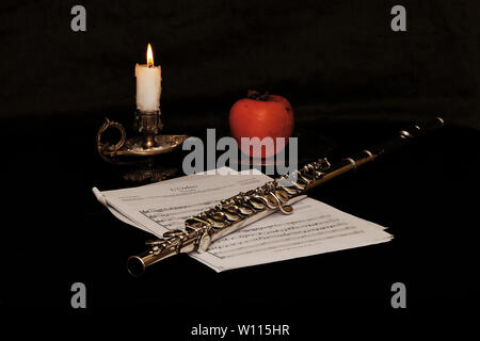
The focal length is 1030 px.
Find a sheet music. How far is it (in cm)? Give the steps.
Pixel: (252, 238)
Opposite edges: (96, 195), (388, 240)
Size in pixels = √((388 − 96)² + (240 − 195)²) = 295 px
True size ≈ 35.7 cm
Depth = focal length × true size ÷ size in pixels = 1030 × 35.7 ÷ 295 = 124.6 cm
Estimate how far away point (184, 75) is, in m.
1.746
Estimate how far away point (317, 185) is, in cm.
135.3
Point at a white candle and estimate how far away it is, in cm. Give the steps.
Pixel: (148, 84)
Opposite edges: (148, 44), (148, 111)
Size in pixels = 111 − 44 = 67 px
True size ≈ 9.2 cm
Depth = focal length × true size ÷ size in pixels = 1030 × 9.2 ÷ 67 = 141.4 cm
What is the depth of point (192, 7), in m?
1.702
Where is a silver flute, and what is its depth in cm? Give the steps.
Pixel: (259, 203)
Opposite edges: (127, 264), (441, 119)
Size in pixels = √((441 − 127)² + (264 − 119)²) = 346 px
True size ≈ 41.5 cm
Depth = focal length × true size ÷ size in pixels = 1030 × 41.5 ÷ 346 = 123.5 cm
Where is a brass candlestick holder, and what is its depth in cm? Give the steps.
Pixel: (139, 147)
Opposite edges: (97, 139), (173, 150)
Size in pixels = √((173 − 97)² + (150 − 139)²) = 77 px
True size ≈ 10.7 cm
Depth = focal length × true size ÷ size in pixels = 1030 × 10.7 ÷ 77 = 143.1 cm
